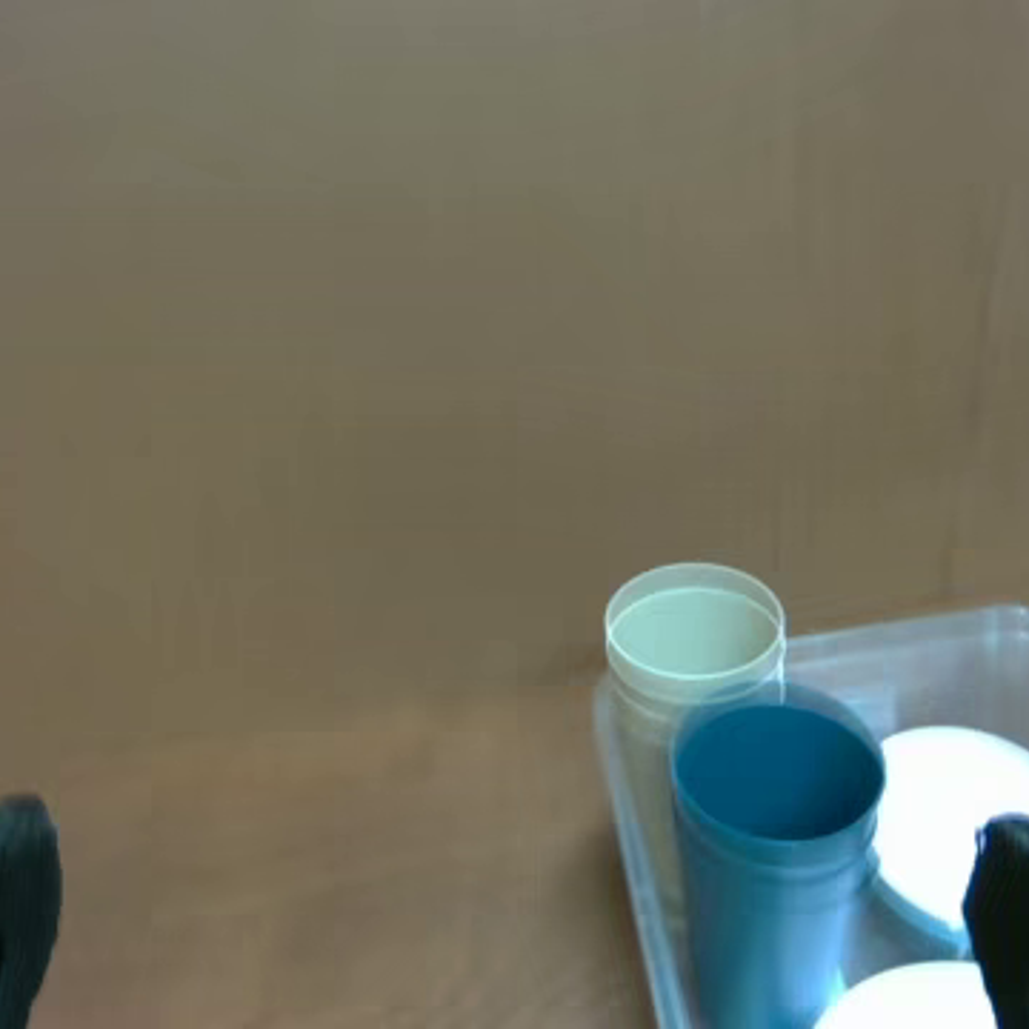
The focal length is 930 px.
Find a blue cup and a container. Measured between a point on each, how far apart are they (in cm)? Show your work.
Blue cup: at (776, 761), depth ≈ 44.5 cm
Container: at (984, 670), depth ≈ 56.0 cm
Offset in the image plane ≈ 16.1 cm
Depth offset = 56.0 - 44.5 = 11.5 cm
Total distance = √(offset in the image plane² + depth offset²) = √(16.1² + 11.5²) = 19.8 cm
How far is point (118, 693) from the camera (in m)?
0.73
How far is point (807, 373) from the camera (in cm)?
63.8
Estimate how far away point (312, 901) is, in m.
0.62
